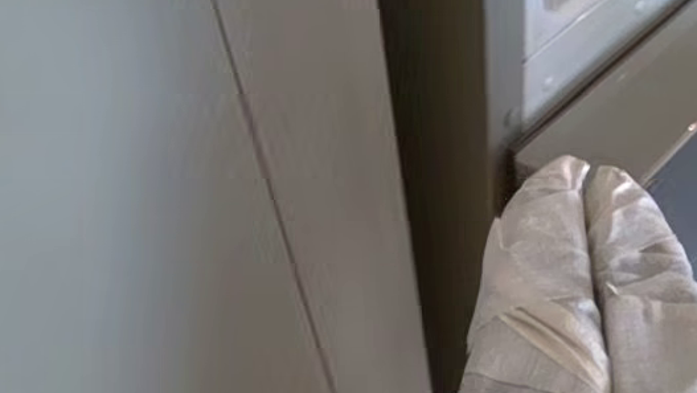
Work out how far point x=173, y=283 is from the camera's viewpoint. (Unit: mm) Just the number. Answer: 295
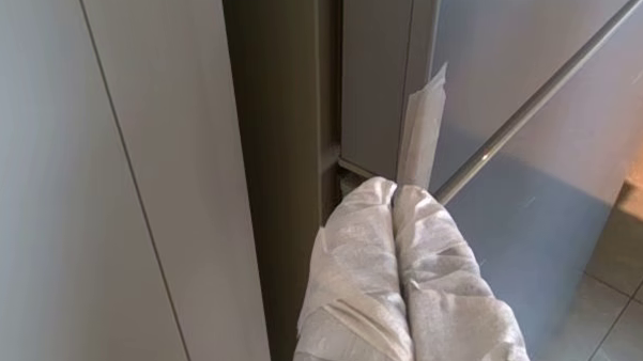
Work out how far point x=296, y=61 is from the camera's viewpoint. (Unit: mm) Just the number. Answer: 313
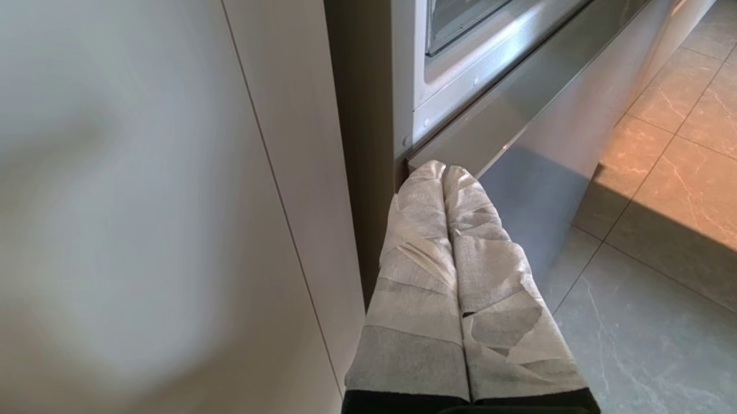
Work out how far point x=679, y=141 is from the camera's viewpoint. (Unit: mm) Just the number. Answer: 1530
